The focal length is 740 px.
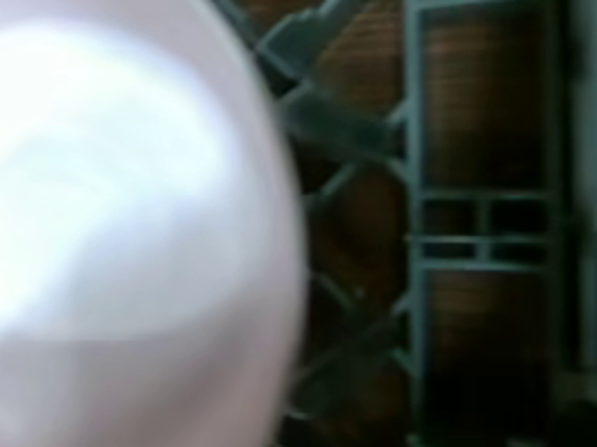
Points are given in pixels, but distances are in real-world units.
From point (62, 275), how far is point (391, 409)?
112 mm

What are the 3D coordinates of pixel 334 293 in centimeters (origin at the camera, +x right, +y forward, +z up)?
(1.0, 22.9, -2.1)

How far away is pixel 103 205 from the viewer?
15.5 cm

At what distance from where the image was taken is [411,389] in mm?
222

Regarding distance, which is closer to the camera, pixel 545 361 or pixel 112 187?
pixel 112 187

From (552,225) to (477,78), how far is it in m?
0.046

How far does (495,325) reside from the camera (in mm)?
215

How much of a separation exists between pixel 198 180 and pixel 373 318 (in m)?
0.094

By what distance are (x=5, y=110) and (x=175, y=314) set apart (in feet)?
0.191

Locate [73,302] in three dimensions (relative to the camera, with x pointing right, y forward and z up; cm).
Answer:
(-5.0, 15.9, -1.8)

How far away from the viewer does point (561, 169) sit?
208mm

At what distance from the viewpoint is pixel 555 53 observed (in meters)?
0.207

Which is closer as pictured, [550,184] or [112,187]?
[112,187]

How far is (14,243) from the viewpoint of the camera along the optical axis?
159mm

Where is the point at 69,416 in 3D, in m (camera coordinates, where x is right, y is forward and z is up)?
(-0.051, 0.162, -0.043)

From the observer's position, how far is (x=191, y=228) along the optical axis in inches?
5.99

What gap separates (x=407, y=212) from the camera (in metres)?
0.223

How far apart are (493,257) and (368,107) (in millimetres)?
56

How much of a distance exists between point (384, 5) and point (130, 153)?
0.105 metres

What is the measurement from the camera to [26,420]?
164 millimetres
